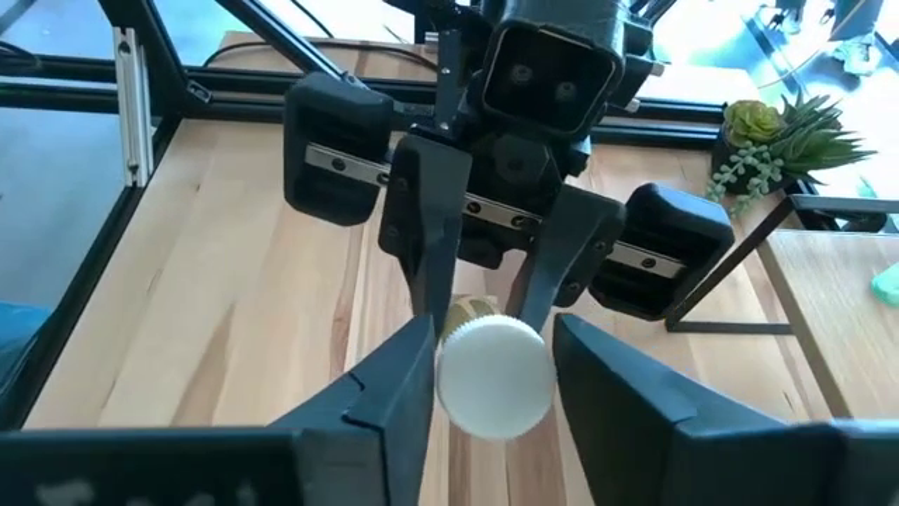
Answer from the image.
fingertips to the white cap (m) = 0.010
